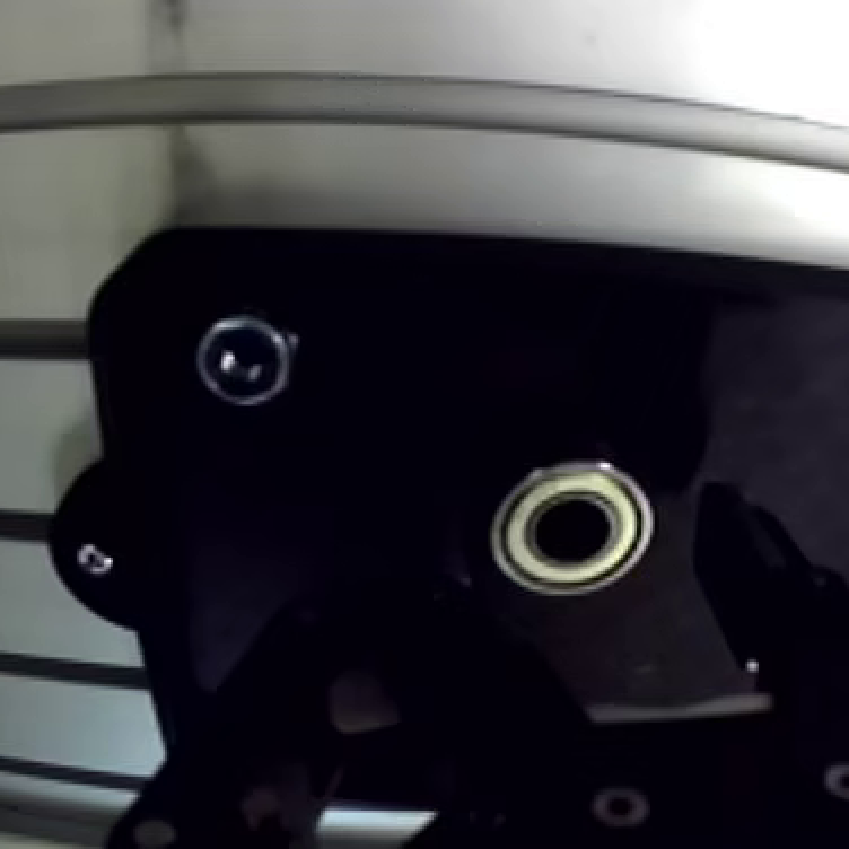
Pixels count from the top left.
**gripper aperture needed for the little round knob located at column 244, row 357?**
0.7 in.

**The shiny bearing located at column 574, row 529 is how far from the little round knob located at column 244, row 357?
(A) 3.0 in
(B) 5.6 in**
A

